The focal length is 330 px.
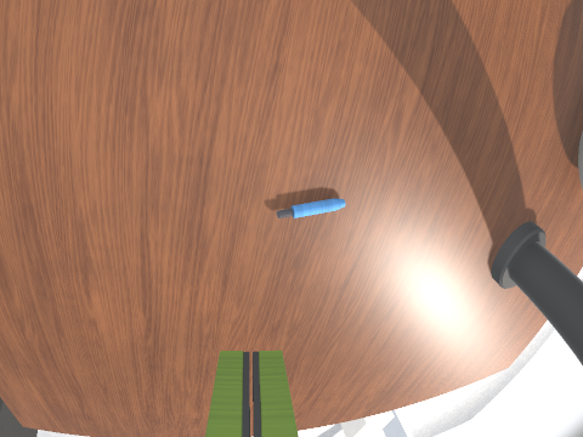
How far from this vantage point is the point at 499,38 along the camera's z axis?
20.5 cm

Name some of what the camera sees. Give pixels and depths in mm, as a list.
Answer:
- plug (311, 208): 225 mm

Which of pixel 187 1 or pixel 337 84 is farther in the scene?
pixel 337 84

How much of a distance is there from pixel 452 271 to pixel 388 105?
0.686ft

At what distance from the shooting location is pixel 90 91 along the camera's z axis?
15.2 cm

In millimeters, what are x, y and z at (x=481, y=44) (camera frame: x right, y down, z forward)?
(151, -132, 204)

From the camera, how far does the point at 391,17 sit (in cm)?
17.9

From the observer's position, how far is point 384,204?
9.96 inches

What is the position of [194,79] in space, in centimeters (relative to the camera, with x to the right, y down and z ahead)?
(-5.2, -7.8, 16.8)

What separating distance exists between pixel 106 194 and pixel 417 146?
22.0cm

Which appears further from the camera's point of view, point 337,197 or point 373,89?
point 337,197

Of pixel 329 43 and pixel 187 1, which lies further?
pixel 329 43

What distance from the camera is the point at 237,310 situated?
0.267 meters

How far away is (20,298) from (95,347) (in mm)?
84

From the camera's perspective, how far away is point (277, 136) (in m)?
0.201

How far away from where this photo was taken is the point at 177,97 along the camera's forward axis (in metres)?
0.171

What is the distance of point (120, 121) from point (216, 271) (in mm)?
127

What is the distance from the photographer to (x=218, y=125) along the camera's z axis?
186mm
